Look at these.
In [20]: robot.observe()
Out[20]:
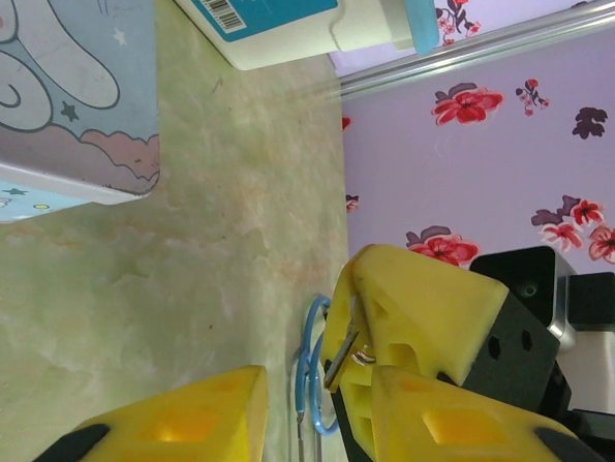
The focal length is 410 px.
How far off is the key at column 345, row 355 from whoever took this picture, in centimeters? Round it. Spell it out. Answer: Eleven centimetres
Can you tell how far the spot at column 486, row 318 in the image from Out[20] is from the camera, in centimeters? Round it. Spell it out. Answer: Ten centimetres
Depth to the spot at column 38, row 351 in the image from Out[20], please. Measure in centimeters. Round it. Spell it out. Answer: Eighteen centimetres
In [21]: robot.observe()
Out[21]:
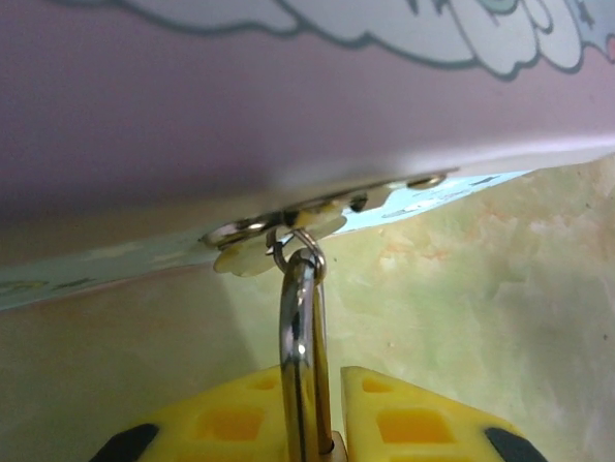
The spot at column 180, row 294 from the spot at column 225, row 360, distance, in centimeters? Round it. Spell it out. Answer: Two centimetres
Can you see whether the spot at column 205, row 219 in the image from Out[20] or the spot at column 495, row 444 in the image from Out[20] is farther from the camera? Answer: The spot at column 205, row 219 in the image from Out[20]
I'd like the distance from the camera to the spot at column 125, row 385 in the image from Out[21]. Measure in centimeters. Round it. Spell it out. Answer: Eight centimetres
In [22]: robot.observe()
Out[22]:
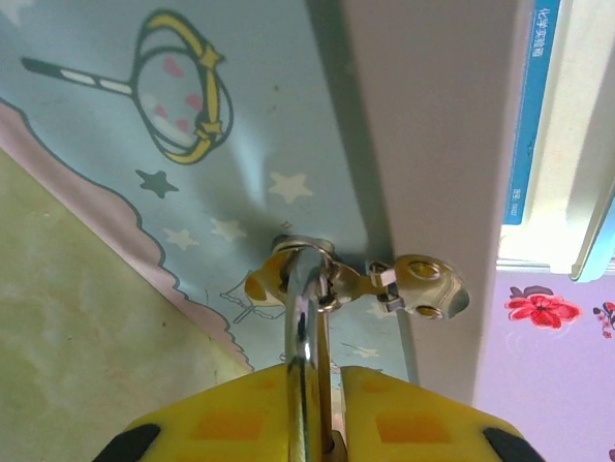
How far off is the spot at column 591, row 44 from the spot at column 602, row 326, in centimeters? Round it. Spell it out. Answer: Sixty-four centimetres
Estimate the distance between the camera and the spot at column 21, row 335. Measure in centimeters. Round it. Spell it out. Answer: Seven centimetres
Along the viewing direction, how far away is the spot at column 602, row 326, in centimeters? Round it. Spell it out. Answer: Sixty-eight centimetres
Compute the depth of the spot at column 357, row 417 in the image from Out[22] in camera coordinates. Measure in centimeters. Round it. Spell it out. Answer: Seven centimetres
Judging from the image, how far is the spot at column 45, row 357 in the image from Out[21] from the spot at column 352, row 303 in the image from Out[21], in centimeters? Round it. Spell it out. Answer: Eight centimetres
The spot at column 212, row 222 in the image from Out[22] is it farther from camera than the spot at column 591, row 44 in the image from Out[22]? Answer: No
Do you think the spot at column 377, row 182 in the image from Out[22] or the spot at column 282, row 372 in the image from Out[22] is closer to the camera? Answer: The spot at column 377, row 182 in the image from Out[22]
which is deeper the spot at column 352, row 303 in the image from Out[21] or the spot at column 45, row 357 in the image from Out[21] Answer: The spot at column 352, row 303 in the image from Out[21]
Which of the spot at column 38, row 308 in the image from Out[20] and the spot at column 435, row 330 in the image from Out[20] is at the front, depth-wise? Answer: The spot at column 435, row 330 in the image from Out[20]
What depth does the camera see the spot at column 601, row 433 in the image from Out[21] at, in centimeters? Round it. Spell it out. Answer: Seventeen centimetres
